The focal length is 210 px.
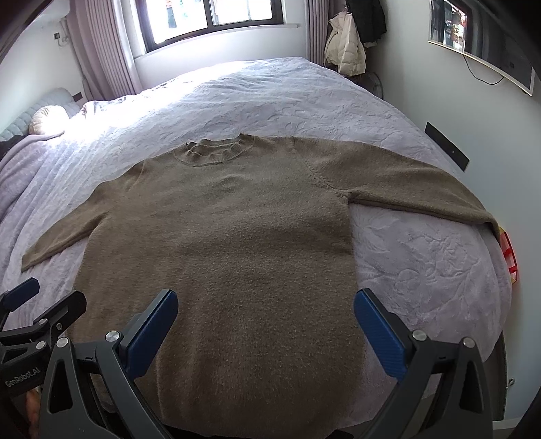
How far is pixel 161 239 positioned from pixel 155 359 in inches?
6.16

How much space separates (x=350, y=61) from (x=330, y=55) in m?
0.323

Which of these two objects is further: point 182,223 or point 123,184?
point 123,184

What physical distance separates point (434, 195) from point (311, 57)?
1.902m

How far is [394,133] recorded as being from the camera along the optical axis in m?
0.346

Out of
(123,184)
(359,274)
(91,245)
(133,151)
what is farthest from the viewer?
(133,151)

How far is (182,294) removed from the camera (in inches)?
7.88

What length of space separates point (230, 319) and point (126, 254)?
18.6 centimetres

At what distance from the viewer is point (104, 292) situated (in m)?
0.207

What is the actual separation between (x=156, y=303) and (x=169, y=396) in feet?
0.468

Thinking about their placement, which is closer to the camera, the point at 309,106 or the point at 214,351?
the point at 214,351

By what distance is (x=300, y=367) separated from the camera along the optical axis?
14.7 cm

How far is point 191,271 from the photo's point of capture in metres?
0.219

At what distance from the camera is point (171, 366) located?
0.491 feet

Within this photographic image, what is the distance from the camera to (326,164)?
1.011 feet

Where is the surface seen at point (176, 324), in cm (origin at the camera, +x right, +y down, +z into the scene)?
(-9.4, 10.5, 17.7)

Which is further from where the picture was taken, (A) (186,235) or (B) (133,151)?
(B) (133,151)

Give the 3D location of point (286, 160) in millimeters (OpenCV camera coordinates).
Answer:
(27, -100, 342)

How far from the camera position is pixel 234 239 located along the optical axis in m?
0.238

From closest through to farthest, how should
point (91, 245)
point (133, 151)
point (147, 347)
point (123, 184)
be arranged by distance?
point (147, 347) → point (91, 245) → point (123, 184) → point (133, 151)

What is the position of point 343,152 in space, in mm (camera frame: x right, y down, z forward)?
(118, -109, 313)

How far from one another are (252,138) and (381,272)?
0.331 meters

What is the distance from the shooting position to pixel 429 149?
310 millimetres
